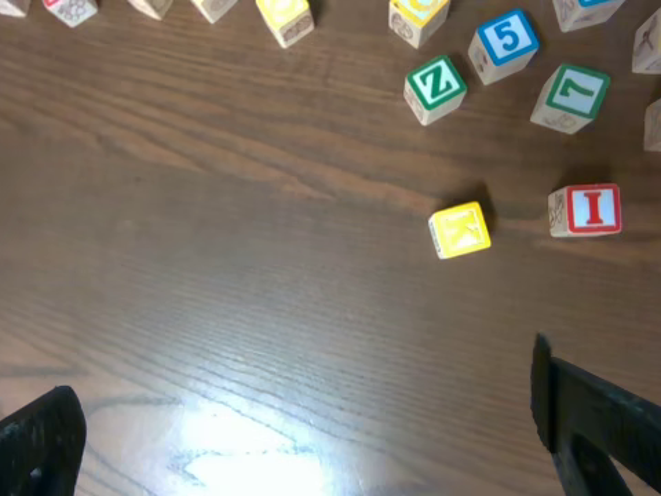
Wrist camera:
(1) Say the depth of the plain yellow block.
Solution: approximately 11.3 in
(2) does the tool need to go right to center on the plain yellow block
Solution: yes
